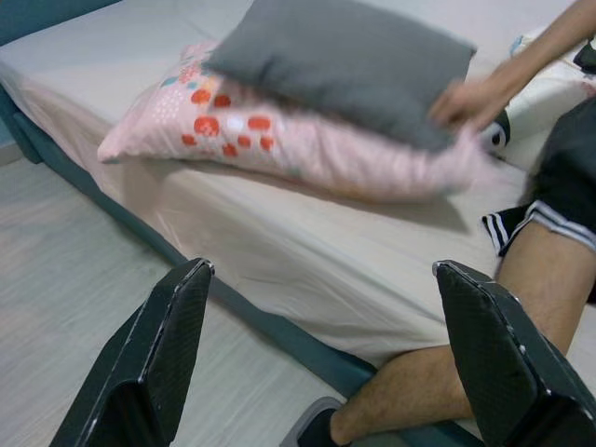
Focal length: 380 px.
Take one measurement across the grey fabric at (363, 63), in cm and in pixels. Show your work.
Physical size ≈ 31.4 cm
Opposite edges: (243, 19), (439, 92)
Size in pixels = sqrt((439 - 243)^2 + (92 - 19)^2) = 209 px
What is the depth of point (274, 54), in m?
0.516
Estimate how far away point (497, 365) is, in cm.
7.8
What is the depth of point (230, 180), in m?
0.629
